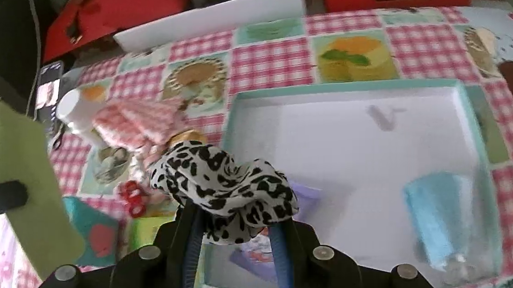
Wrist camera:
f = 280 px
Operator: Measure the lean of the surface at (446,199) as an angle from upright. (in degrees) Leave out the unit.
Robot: 84
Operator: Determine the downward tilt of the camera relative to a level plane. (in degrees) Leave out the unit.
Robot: 58
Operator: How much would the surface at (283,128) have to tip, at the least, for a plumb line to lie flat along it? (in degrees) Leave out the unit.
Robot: 89
